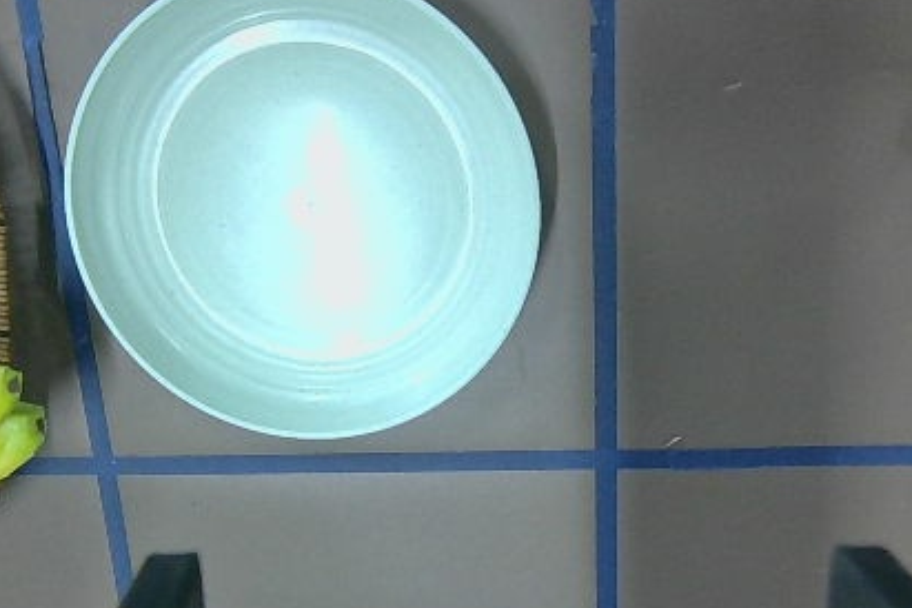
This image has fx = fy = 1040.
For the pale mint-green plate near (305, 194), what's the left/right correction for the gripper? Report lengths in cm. 7.5 centimeters to the left.
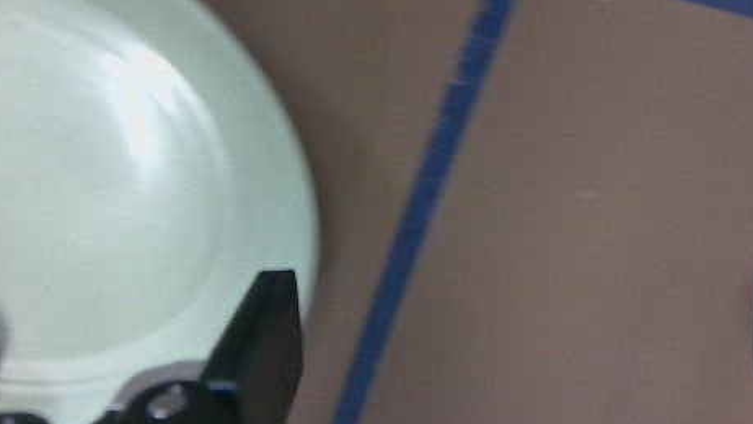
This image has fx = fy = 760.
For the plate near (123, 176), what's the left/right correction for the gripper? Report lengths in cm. 11.4 centimeters to the left.
